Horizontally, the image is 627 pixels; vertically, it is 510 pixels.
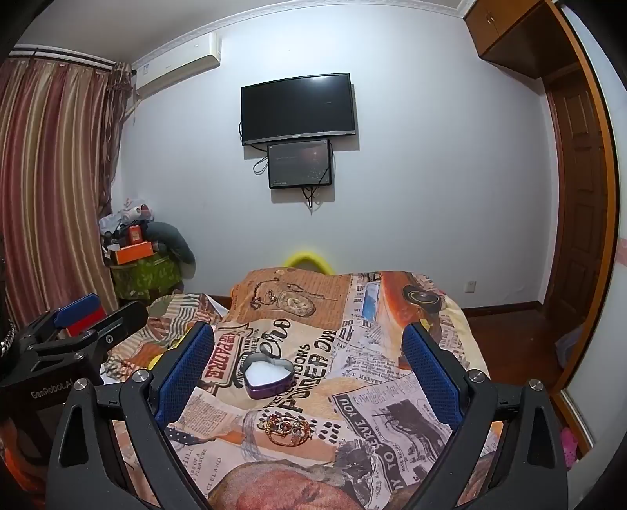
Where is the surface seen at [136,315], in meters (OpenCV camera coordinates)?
(-0.109, 0.036, 0.126)

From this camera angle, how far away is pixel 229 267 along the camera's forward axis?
1.759 meters

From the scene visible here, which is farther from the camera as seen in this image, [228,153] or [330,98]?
[228,153]

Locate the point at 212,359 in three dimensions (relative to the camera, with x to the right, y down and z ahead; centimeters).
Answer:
(-19.6, 21.1, 45.2)

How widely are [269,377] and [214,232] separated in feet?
4.862

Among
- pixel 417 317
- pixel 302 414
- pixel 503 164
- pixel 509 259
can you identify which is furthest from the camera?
pixel 509 259

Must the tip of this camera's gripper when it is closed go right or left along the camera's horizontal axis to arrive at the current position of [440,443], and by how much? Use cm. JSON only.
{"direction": "right", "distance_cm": 19.8}

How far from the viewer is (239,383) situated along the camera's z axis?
412 millimetres

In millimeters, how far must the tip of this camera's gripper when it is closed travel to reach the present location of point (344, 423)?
268

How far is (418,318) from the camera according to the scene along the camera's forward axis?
0.682 m

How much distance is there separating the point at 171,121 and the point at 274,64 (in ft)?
3.051

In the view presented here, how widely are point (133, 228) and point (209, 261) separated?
2.156 ft

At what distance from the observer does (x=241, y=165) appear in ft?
5.036

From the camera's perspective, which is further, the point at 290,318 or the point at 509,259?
the point at 509,259

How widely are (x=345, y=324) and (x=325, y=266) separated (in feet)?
3.144

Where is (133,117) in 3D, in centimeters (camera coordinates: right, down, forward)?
(-160.9, -133.2, 154.2)

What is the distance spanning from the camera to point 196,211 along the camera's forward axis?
5.508 feet

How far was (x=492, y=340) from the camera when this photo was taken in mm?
1244

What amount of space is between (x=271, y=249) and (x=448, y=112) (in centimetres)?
157.4

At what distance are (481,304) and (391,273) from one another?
1.238 m

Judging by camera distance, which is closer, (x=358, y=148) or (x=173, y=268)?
(x=358, y=148)

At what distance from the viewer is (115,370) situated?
588 mm

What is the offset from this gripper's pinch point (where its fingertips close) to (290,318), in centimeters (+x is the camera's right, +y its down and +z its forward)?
(-4.5, 13.5, 56.0)

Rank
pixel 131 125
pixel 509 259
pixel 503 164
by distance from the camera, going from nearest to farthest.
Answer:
pixel 503 164
pixel 509 259
pixel 131 125

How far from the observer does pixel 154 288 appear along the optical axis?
1.205 meters

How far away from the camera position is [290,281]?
923mm

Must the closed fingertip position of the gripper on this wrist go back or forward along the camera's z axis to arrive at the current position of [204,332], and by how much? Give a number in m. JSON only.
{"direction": "back", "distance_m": 0.024}
